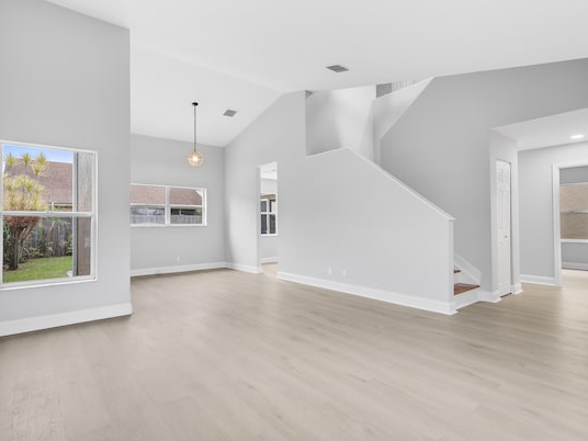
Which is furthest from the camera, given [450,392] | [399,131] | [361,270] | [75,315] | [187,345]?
[399,131]

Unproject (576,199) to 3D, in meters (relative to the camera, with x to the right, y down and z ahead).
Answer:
(6.64, -0.51, 8.36)

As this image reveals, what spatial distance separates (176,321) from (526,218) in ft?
20.7

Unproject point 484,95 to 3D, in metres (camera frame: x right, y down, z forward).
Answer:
(2.85, -1.87, 5.25)

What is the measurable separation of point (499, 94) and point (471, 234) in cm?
208

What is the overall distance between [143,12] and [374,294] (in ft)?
15.4

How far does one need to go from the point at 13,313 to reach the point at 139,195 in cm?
421

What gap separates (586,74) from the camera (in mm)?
4454

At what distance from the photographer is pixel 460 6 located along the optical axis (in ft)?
9.38

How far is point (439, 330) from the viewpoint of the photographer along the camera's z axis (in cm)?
370

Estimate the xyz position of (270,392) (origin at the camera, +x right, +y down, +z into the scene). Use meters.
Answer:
(-0.16, 1.16, 2.30)

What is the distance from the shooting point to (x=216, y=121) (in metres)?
7.20

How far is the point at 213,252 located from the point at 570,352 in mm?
6887

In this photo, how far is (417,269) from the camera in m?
4.69

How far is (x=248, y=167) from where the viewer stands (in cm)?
774

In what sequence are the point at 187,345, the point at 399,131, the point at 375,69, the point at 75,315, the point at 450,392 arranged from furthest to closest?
the point at 399,131 > the point at 375,69 > the point at 75,315 > the point at 187,345 > the point at 450,392

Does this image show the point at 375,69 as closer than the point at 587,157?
Yes

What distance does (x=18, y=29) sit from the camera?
340cm

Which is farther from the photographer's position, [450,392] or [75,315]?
[75,315]

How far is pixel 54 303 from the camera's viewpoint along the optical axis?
3642 mm

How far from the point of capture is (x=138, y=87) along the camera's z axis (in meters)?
5.70

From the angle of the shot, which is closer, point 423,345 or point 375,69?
point 423,345

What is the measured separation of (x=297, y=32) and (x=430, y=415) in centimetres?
366
